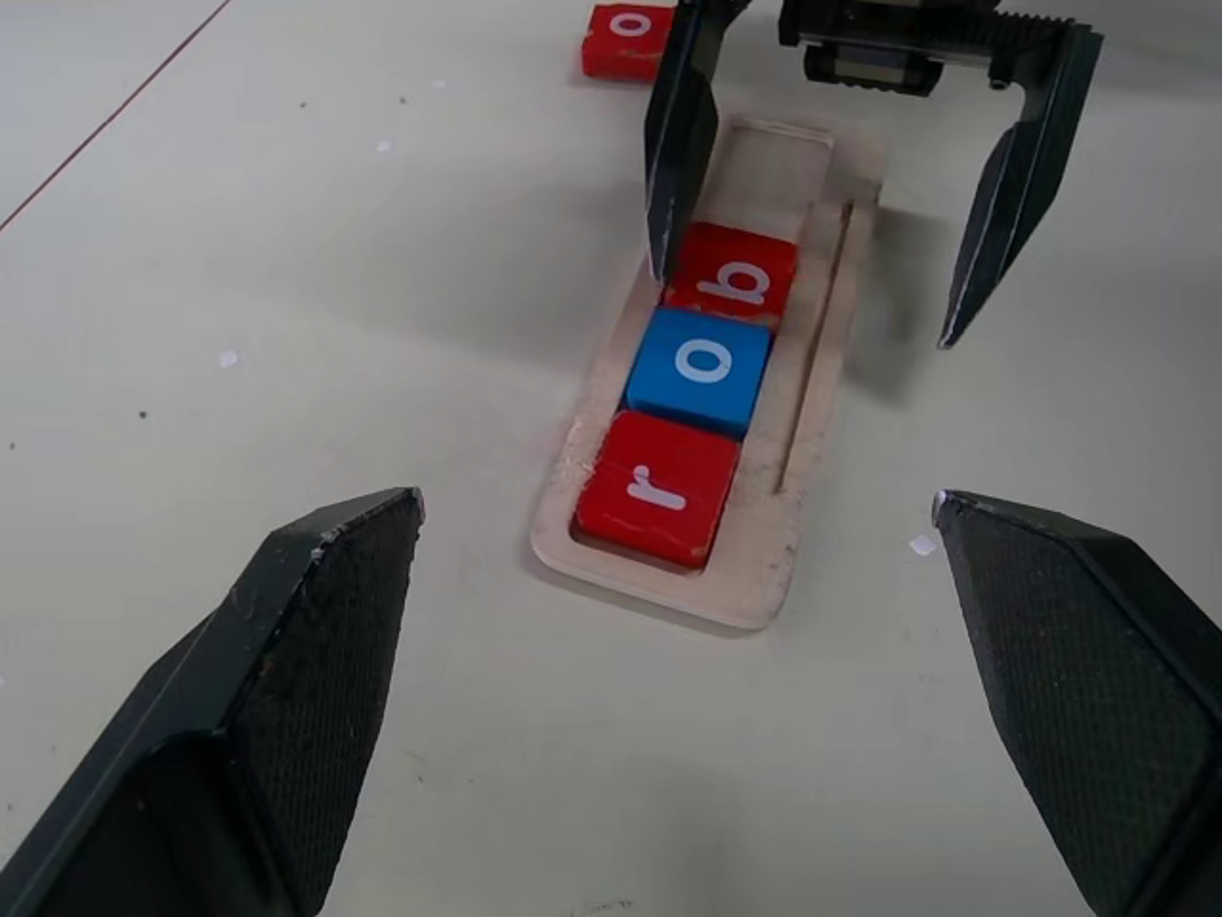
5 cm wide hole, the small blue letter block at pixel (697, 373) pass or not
yes
